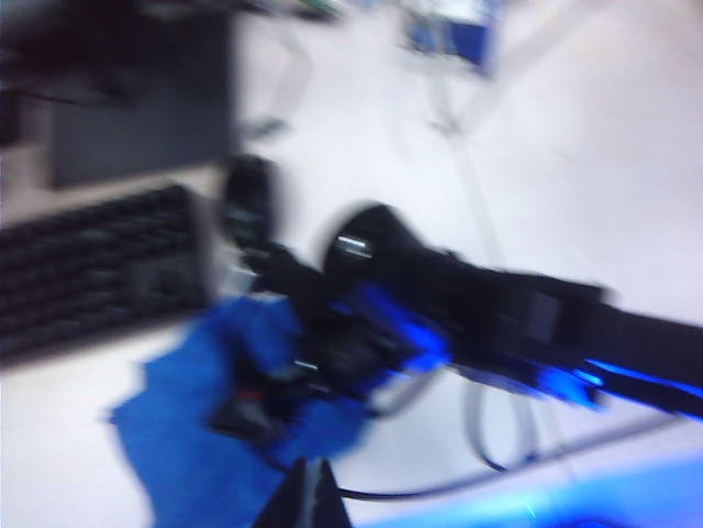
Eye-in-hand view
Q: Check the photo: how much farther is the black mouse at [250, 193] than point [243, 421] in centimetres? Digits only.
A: 15.9
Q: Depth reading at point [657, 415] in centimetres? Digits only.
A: 42.0
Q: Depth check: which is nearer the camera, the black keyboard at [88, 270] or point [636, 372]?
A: point [636, 372]
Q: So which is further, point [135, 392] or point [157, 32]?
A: point [157, 32]
